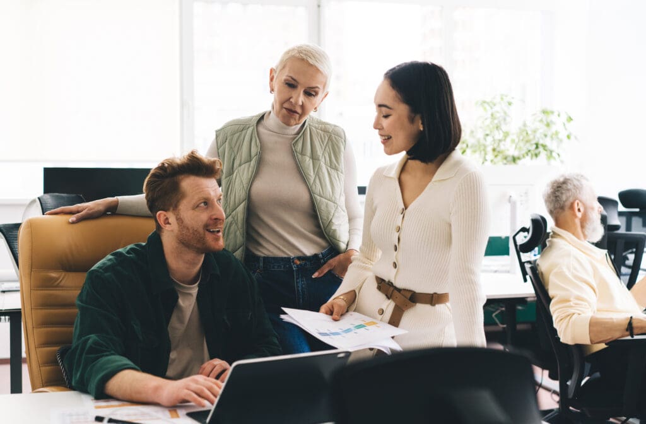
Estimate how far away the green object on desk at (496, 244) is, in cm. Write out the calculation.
Endpoints: (486, 247), (509, 247)
Real size ≈ 13.3 cm
Apparent size = 509 - 486 = 23 px
Focal length ≈ 600 px
Depth = focal length × real size / apparent size = 600 × 13.3 / 23 = 347.0 cm
